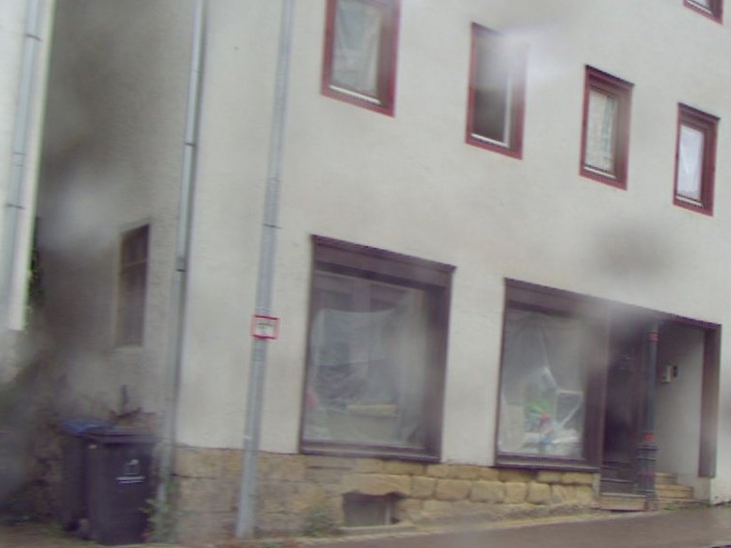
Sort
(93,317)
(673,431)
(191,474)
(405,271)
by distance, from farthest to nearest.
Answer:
(673,431), (93,317), (405,271), (191,474)

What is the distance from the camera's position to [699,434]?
43.7ft

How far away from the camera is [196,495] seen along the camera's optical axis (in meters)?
8.82

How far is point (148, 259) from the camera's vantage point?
9859mm

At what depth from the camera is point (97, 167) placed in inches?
449

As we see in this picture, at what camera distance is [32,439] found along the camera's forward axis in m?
12.7

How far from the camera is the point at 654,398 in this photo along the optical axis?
14096 mm

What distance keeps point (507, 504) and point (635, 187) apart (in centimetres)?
460

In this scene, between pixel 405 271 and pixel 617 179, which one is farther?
pixel 617 179

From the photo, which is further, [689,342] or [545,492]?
[689,342]

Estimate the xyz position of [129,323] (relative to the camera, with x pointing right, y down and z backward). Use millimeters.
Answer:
(-2619, 528, -10437)

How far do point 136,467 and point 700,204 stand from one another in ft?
29.4

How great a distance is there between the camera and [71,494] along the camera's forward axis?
9.16m

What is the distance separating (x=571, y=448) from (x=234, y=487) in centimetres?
507

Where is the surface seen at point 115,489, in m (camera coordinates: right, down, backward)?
(-2.33, 1.93, -8.63)

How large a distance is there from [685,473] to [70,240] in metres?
9.10

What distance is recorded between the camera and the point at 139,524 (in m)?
8.77

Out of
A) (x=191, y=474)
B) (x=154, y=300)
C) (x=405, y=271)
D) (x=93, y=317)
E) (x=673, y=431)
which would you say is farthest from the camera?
(x=673, y=431)

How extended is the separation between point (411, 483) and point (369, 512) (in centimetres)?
56

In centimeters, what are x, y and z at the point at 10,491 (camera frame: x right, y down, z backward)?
(-482, 283, -1258)

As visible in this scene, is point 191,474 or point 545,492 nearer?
point 191,474

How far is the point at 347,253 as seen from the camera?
9998 millimetres

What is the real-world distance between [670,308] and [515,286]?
2922 millimetres
